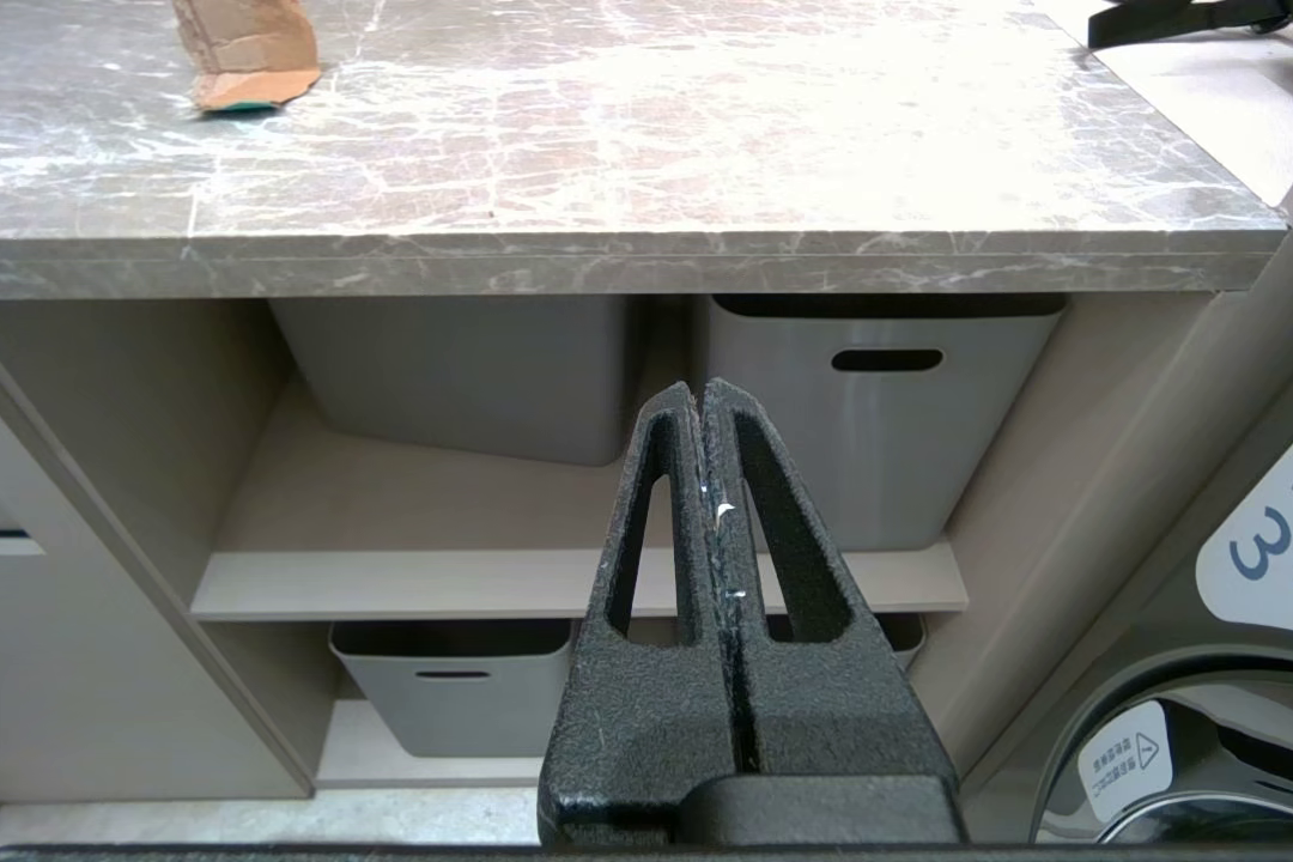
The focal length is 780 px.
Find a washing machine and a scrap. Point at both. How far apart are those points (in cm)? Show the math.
Washing machine: pixel (1243, 671), depth ~ 41.6 cm
Scrap: pixel (247, 55), depth ~ 49.5 cm
Offset in the image plane ~ 68.9 cm
Depth offset = 49.5 - 41.6 = 7.9 cm
Total distance = sqrt(offset in the image plane**2 + depth offset**2) = sqrt(68.9**2 + 7.9**2) = 69.4 cm
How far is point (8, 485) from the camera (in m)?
0.55
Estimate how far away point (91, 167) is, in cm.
41.2
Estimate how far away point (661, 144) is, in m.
0.44
